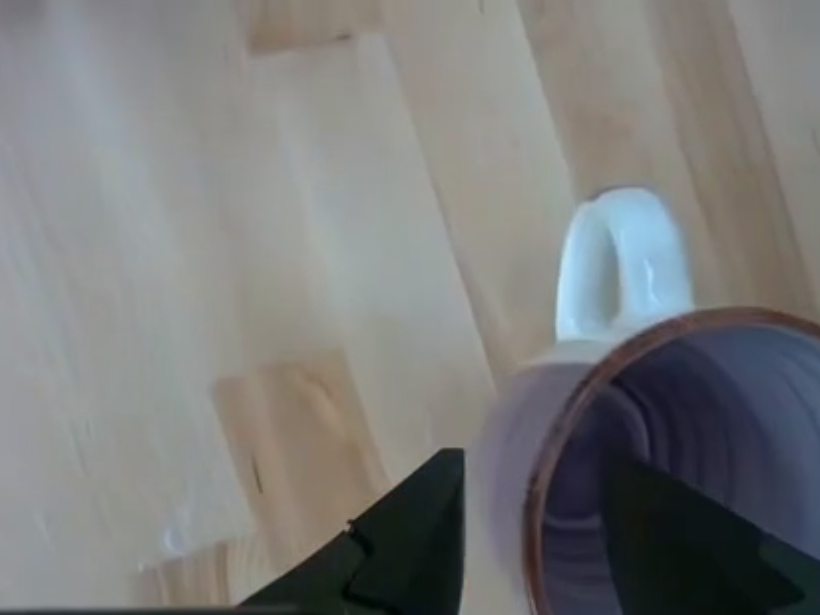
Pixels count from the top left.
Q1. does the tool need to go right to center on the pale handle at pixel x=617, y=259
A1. yes

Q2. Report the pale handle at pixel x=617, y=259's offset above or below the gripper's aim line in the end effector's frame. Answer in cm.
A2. up by 2.7cm

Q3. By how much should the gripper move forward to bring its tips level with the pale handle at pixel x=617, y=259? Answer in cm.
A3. 5.2cm

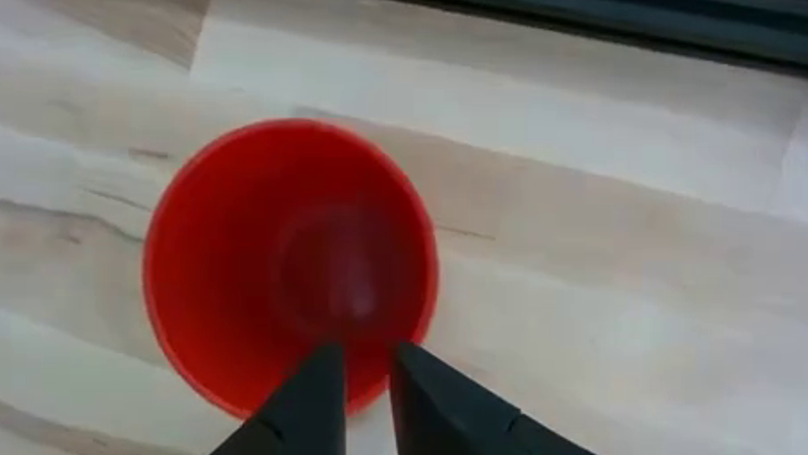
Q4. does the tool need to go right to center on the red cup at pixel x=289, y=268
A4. no

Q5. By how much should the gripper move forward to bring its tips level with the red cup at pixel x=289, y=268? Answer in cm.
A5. 13.9cm

